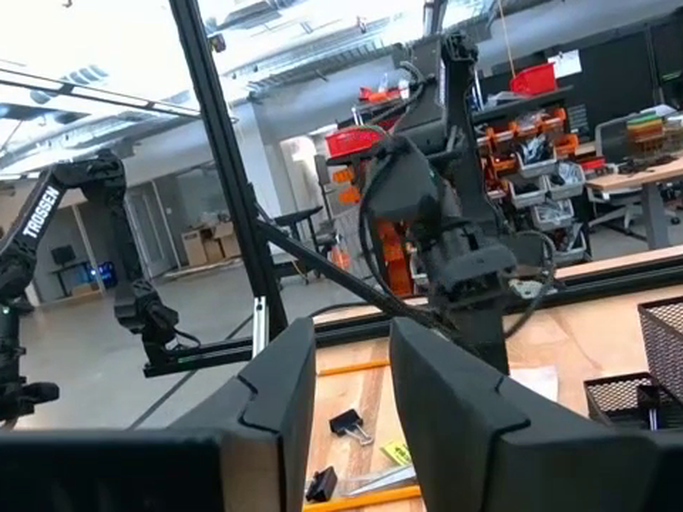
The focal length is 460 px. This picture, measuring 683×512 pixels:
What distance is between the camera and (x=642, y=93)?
13.226 ft

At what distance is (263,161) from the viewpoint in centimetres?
500.4

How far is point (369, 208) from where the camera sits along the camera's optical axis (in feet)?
1.40

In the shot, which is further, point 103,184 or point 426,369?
point 103,184

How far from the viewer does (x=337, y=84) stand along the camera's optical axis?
195.47 inches

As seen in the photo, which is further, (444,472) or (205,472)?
(444,472)

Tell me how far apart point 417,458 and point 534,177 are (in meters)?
2.31

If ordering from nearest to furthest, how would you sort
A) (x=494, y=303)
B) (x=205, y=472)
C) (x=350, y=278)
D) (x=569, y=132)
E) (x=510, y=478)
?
(x=205, y=472)
(x=510, y=478)
(x=494, y=303)
(x=350, y=278)
(x=569, y=132)

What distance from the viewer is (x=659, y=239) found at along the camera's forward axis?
2420 millimetres

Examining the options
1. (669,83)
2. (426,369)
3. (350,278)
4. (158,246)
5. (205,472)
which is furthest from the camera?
(158,246)

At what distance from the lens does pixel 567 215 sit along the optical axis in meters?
2.19

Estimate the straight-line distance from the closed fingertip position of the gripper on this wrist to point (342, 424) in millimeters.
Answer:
431

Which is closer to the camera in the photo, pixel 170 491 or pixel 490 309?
pixel 170 491

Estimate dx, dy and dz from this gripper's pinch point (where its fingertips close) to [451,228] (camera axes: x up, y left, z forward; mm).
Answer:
(43, -94, 303)

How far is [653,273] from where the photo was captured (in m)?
0.69

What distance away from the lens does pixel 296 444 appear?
2.86 inches

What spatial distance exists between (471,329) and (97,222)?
65.7 cm

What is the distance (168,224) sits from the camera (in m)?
4.86

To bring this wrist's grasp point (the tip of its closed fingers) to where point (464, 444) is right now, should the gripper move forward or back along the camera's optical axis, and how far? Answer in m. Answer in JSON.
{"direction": "back", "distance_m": 0.042}

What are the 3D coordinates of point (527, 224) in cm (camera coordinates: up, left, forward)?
(15.2, -87.2, 224.8)

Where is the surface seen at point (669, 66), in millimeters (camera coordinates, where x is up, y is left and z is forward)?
(1552, -2663, 3950)

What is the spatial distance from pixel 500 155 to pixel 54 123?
4509mm

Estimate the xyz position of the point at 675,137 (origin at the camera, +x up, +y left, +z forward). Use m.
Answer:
(0.603, -1.683, 2.454)

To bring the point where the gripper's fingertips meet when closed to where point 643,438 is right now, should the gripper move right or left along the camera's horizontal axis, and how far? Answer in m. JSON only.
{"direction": "right", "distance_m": 0.022}

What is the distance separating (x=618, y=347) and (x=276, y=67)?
4.80m

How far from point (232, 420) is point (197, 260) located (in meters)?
5.10

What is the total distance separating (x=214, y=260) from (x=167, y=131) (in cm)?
148.3
